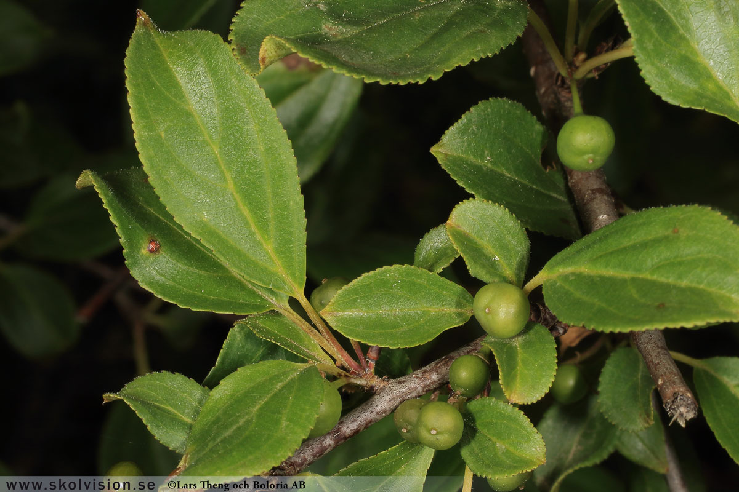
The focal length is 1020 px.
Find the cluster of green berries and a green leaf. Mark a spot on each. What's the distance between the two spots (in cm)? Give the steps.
Cluster of green berries: pixel (441, 413), depth ≈ 10.6 cm
Green leaf: pixel (217, 152), depth ≈ 11.3 cm
Gap in the image plane ≈ 3.7 cm
Depth gap = 11.3 - 10.6 = 0.7 cm
Distance = √(gap in the image plane² + depth gap²) = √(3.7² + 0.7²) = 3.8 cm
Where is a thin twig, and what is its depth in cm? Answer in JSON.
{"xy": [374, 409], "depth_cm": 11.5}
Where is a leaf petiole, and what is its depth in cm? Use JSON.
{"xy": [548, 42], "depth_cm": 12.3}
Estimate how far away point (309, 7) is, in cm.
11.3
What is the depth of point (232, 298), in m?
0.119
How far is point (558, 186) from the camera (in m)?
0.130
